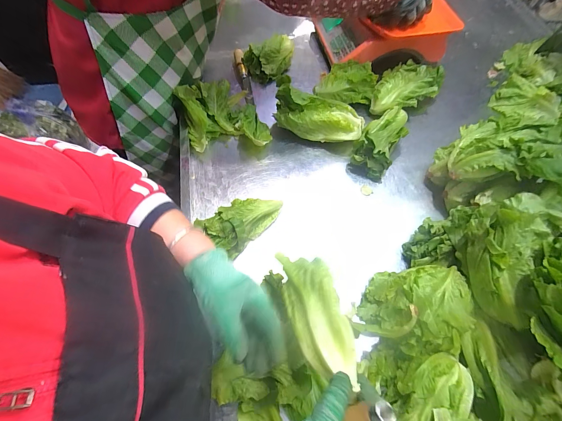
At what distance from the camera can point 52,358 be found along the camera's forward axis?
173 millimetres

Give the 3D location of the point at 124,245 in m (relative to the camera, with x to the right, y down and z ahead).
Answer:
(-0.137, 0.031, 0.233)

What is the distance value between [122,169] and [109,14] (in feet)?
0.965

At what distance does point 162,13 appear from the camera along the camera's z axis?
0.448m

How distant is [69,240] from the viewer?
0.195 metres

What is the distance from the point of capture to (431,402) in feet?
1.136

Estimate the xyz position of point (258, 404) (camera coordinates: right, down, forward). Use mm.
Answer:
(-32, 276, 379)

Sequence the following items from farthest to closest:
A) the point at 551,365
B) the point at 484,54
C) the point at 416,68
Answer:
the point at 484,54 → the point at 416,68 → the point at 551,365

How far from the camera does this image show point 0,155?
0.610 ft

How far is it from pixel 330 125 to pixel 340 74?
0.162 metres

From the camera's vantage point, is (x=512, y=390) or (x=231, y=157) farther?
(x=231, y=157)

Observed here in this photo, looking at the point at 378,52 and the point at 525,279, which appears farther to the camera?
the point at 378,52

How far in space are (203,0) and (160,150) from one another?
0.328 m

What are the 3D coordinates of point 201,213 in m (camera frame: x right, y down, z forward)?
(-0.155, 0.006, 0.517)

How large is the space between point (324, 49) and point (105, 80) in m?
0.540

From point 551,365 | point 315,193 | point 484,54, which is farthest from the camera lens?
point 484,54

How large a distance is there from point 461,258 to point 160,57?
25.11 inches

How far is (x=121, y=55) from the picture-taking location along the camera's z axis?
0.468 m

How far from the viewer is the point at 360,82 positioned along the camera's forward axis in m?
0.619

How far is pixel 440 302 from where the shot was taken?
1.249 feet

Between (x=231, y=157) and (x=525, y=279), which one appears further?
(x=231, y=157)

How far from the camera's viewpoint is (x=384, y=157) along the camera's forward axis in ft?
1.728

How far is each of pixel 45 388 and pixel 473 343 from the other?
0.484m
